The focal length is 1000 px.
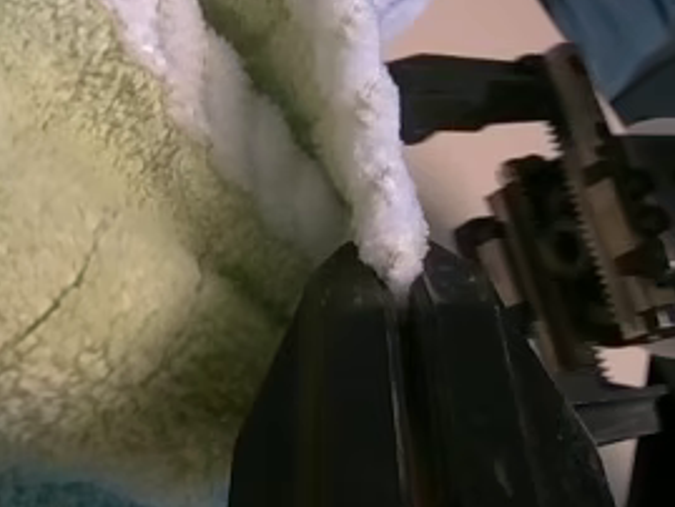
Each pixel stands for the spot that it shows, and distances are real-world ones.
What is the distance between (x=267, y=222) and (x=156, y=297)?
0.080ft

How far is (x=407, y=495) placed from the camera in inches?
4.44

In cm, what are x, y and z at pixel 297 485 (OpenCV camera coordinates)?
(-0.5, 2.6, 11.5)

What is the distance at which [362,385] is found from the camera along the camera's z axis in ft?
0.41

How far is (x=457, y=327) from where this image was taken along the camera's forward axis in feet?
0.45

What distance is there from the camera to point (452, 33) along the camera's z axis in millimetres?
503

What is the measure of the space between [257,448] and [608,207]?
154 mm

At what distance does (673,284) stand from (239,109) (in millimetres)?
129

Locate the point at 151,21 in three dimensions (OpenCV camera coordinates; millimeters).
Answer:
(-32, -40, 167)

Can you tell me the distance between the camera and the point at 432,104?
240mm

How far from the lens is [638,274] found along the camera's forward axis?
0.25 metres

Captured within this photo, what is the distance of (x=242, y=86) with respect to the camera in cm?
17.9

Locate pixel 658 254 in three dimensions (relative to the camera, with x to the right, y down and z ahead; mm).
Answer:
(78, 0, 246)

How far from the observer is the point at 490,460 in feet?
0.38

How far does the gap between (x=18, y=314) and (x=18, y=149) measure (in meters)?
0.03

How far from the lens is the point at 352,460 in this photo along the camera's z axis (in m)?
0.12
